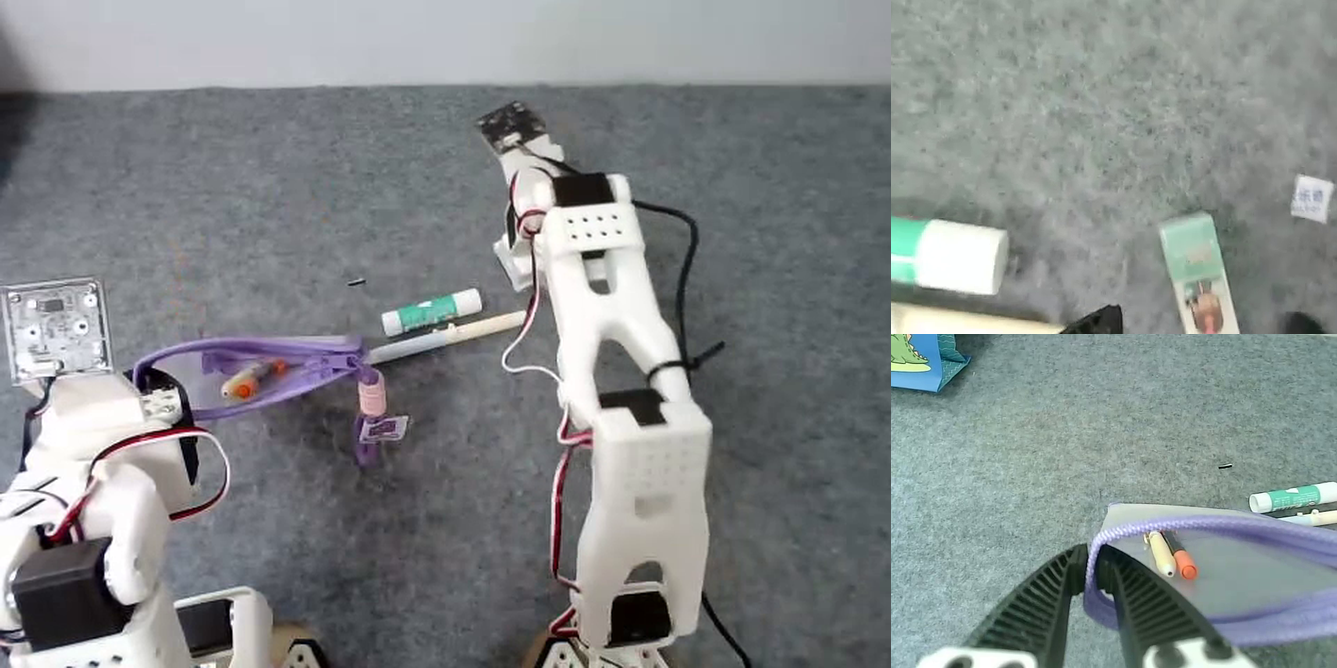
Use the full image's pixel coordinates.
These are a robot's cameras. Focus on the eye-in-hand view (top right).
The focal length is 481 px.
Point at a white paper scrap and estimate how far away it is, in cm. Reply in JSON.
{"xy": [1310, 198], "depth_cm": 16.6}
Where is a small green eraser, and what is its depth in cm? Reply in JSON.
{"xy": [1206, 308], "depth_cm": 16.0}
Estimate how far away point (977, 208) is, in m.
0.160
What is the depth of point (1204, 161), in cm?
16.2
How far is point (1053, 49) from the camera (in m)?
0.153
